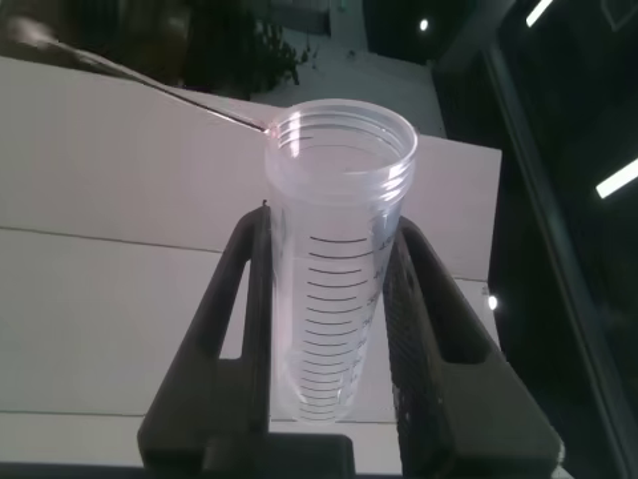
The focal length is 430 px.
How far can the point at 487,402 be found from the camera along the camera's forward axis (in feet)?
0.239

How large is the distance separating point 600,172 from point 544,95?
3.096 feet

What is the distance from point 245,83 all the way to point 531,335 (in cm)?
322.7

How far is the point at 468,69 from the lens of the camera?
4645 millimetres

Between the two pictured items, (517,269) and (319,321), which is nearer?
(319,321)

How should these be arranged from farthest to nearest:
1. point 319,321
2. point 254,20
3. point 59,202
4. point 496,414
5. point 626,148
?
point 254,20 → point 626,148 → point 59,202 → point 319,321 → point 496,414

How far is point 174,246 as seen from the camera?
104.6 centimetres

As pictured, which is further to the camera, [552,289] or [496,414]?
[552,289]

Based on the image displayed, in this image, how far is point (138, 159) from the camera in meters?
1.049

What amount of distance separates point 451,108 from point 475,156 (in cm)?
335.0

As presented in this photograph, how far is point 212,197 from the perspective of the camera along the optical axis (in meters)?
1.090

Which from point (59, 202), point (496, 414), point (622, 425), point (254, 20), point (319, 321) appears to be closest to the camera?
point (496, 414)

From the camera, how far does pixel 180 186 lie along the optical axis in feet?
3.509

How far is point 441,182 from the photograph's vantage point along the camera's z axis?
4.563 ft

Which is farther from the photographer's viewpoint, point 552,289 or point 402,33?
point 402,33

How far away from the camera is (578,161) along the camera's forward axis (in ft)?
12.367

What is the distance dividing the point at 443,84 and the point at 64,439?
462.6cm

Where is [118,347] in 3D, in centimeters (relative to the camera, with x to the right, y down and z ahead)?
(-43.5, 23.6, 90.6)

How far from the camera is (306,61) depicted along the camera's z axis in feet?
13.263

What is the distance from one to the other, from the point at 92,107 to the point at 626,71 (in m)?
3.991

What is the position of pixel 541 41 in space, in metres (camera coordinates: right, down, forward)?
(2.077, -1.846, 4.176)

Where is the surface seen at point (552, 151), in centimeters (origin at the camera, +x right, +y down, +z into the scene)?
(207.1, -78.6, 398.0)

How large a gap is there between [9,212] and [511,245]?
3.849 m
